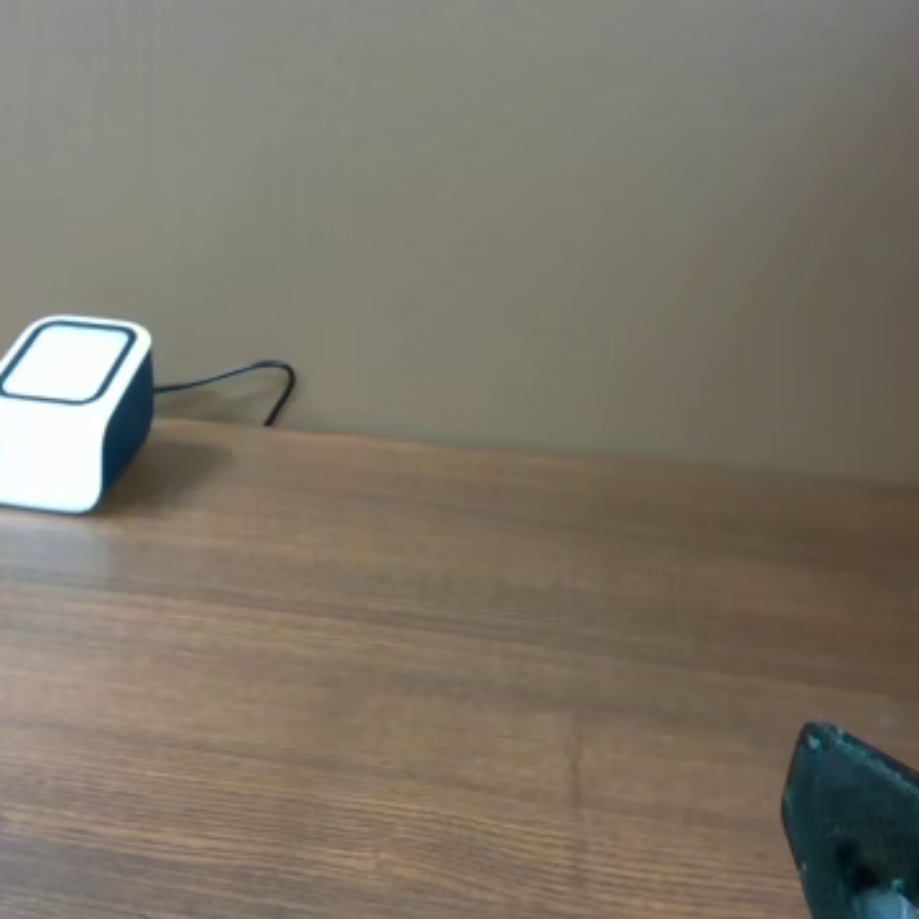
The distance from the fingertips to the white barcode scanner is 450 millimeters.
